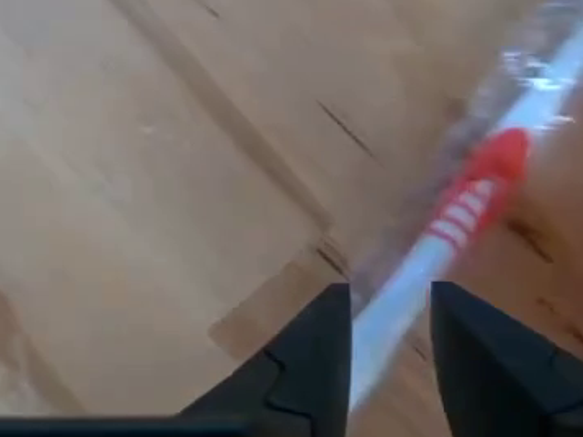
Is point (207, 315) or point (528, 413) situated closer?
point (528, 413)

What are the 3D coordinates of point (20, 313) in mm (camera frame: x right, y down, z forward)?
(-69, 24, 144)

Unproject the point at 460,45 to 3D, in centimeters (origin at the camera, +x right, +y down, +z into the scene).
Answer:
(4.4, -4.5, 13.3)

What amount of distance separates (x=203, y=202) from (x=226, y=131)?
1.9 cm

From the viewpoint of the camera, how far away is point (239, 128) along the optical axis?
13.6 centimetres

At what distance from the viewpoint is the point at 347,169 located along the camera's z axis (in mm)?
138

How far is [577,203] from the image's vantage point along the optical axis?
13.9 centimetres

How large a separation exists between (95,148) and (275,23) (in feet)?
0.18

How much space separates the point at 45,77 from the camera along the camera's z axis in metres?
0.13

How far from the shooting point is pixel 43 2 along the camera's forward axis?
0.13m

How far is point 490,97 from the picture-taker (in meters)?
0.13

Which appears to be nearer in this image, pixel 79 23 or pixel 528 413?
pixel 528 413

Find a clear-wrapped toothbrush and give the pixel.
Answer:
[477,192]

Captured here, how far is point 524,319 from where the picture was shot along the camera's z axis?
14.5 centimetres

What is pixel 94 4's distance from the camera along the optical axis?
5.18 inches

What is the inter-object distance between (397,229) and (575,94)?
6.0cm

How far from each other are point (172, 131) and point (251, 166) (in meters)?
0.02
